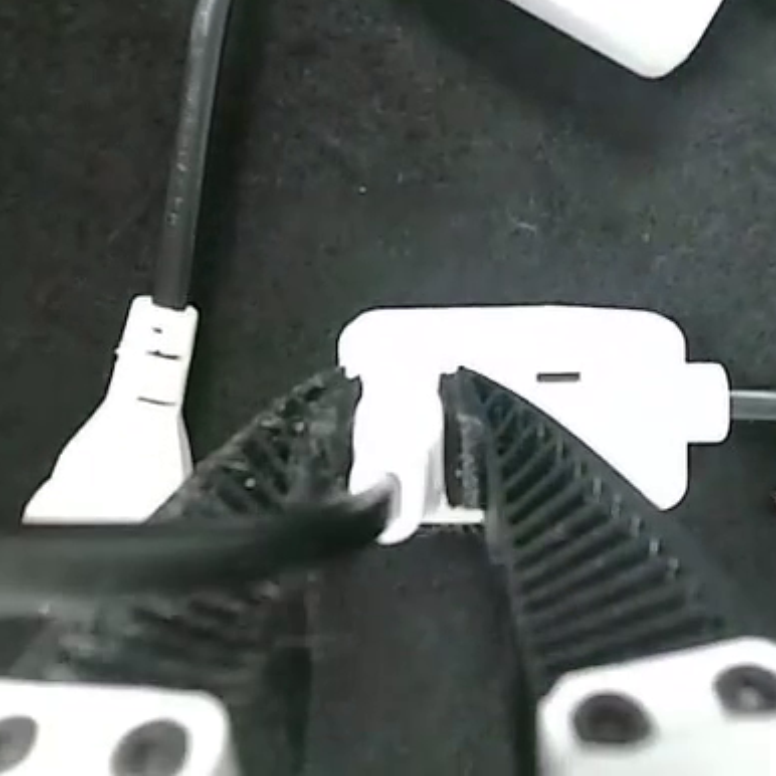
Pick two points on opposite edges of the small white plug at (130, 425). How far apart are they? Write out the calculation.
Real size ≈ 1.6 cm
Edge pixels: (97, 408), (190, 456)
Size in pixels = √((190 - 97)² + (456 - 408)²) = 105 px
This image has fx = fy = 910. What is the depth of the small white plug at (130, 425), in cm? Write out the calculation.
Depth = focal length × real size / size in pixels = 910 × 1.6 / 105 = 13.9 cm
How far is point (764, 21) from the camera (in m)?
0.137
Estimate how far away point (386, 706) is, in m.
0.152
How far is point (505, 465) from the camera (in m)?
0.111
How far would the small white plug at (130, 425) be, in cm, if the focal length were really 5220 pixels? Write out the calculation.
Depth = focal length × real size / size in pixels = 5220 × 1.6 / 105 = 79.5 cm
